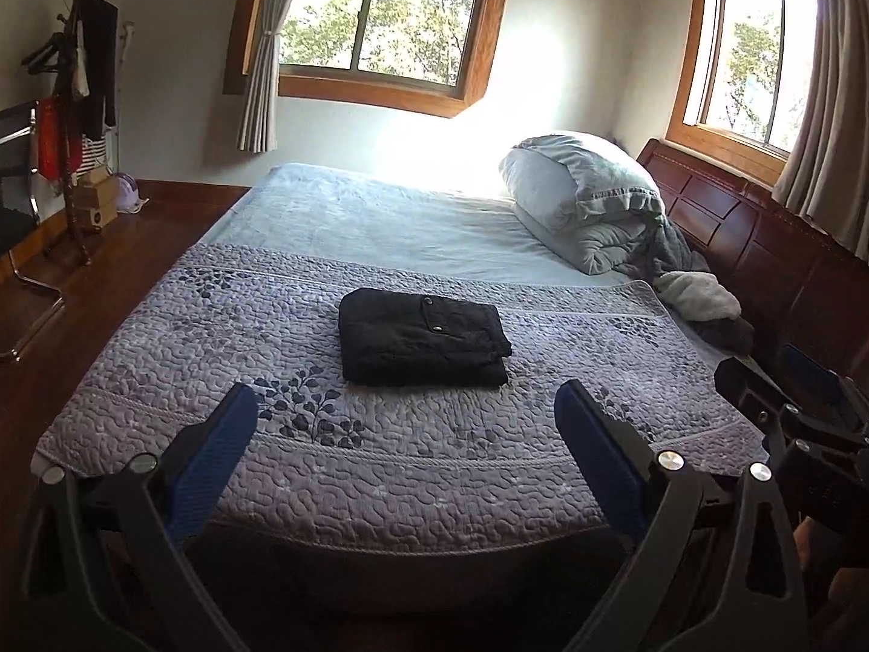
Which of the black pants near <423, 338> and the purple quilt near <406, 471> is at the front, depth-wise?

I'd say the purple quilt.

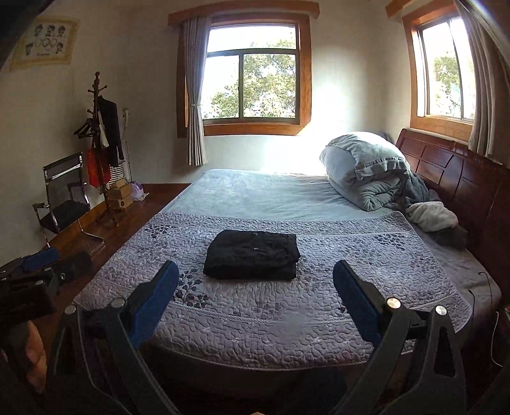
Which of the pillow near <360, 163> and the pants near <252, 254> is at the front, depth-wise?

I'd say the pants.

